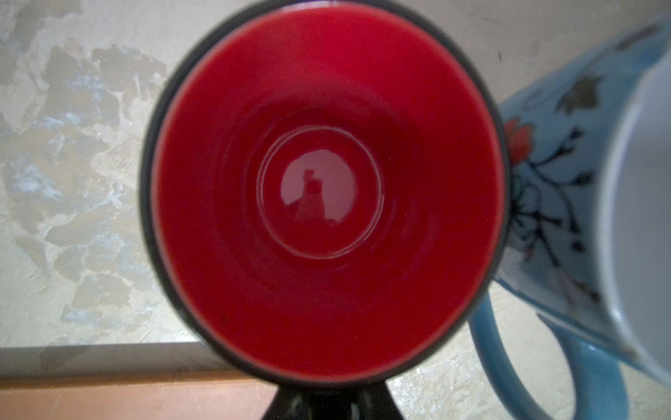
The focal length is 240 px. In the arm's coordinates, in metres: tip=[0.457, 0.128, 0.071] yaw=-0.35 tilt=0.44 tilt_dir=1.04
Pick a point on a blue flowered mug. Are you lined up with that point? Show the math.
Blue flowered mug: pixel (585, 264)
Going straight down, the gripper lands at: (321, 291)
Error right in the image ≈ 0.045 m
Error up in the image ≈ 0.042 m
Image right, in the arm's axes = (cos(yaw), sin(yaw)) = (cos(-0.35), sin(-0.35)) = (0.939, -0.343)
Image up, in the arm's axes = (-sin(yaw), cos(yaw)) = (0.343, 0.939)
Move = error right * image right + error up * image up = 0.045 * (0.939, -0.343) + 0.042 * (0.343, 0.939) = (0.057, 0.024) m
New position = tip + move = (0.457, 0.128) + (0.057, 0.024) = (0.514, 0.152) m
Length of the move = sqrt(0.057^2 + 0.024^2) = 0.062 m
Lined up (within 0.02 m)? 0.062 >= 0.02, so no
